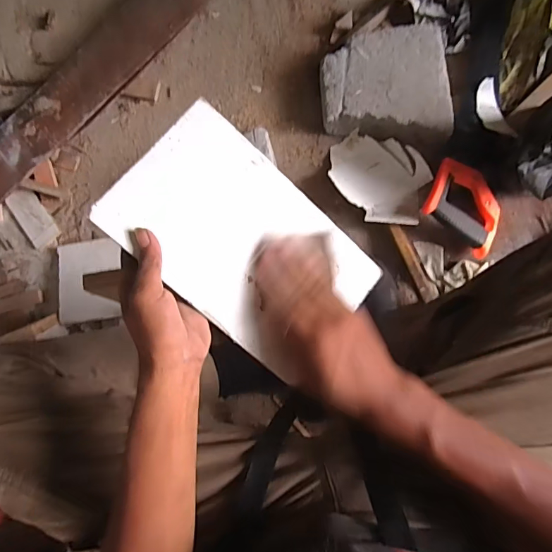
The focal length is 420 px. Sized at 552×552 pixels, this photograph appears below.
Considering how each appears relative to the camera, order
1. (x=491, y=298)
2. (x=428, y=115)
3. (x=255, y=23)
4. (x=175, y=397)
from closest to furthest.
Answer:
(x=175, y=397) < (x=491, y=298) < (x=428, y=115) < (x=255, y=23)

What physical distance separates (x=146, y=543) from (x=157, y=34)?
795 mm

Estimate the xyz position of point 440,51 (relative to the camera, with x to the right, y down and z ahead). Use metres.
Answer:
(0.262, -0.371, 0.703)

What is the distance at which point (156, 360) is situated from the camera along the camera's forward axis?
1.110ft

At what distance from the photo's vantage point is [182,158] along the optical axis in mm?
368

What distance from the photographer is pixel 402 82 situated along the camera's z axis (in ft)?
2.301

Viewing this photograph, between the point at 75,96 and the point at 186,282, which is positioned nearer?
the point at 186,282

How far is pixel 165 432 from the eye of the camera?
344 mm

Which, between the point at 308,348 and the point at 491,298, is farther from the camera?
the point at 491,298

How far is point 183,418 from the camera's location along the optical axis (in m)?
0.354

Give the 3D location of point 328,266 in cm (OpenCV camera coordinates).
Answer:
(4.6, -1.1, 41.3)

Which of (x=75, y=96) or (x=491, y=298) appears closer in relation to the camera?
(x=491, y=298)

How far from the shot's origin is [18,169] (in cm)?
73.7

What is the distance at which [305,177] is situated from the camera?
771mm

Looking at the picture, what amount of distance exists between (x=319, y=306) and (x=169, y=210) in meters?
0.158

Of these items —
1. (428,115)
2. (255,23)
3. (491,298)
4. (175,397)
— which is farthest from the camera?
(255,23)

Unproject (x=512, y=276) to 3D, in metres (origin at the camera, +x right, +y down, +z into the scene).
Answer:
(0.258, -0.003, 0.504)

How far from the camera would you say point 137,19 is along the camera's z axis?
2.476 ft

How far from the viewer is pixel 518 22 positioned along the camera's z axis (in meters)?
0.724

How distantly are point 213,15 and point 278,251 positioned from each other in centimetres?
63.1

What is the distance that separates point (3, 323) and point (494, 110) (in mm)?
959

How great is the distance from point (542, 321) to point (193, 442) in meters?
0.361

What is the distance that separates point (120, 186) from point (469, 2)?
0.721 m
